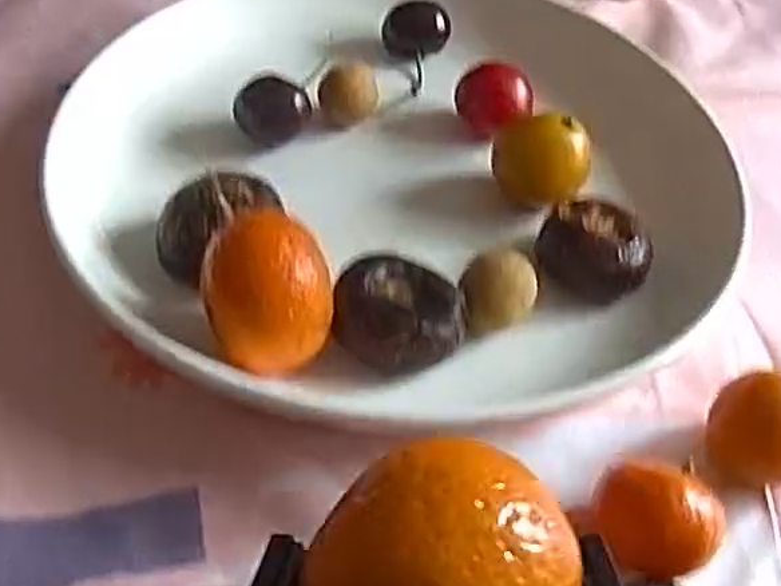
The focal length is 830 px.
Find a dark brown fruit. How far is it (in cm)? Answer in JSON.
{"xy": [591, 246], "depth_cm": 27.0}
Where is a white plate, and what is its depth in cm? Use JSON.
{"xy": [405, 181], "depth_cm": 31.1}
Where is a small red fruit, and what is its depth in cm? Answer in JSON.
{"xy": [495, 96], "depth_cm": 31.1}
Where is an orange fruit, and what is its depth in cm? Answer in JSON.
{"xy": [443, 573], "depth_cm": 9.6}
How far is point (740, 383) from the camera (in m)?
0.239
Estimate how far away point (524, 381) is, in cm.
25.3
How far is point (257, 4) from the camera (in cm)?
34.3
